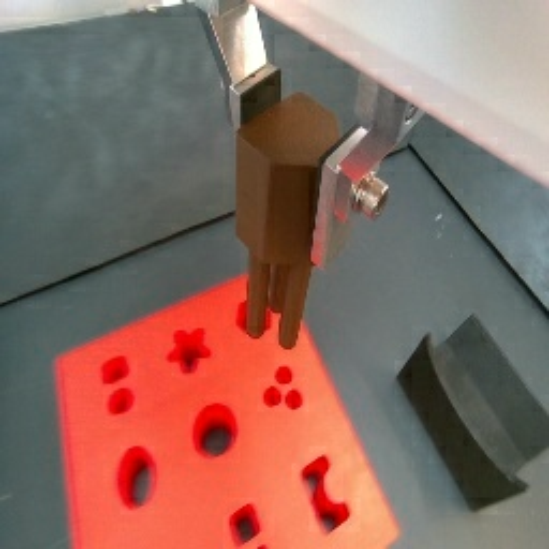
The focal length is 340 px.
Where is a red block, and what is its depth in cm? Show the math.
Location: (236, 438)
Endpoints: (61, 413), (344, 413)
Apparent size = 344 - 61 = 283 px
True size ≈ 24.9 cm
Distance from the camera = focal length · true size / apparent size = 340 · 24.9 / 283 = 29.9 cm
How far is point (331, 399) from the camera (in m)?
0.313
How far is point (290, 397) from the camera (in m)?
0.318
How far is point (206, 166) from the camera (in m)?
0.450
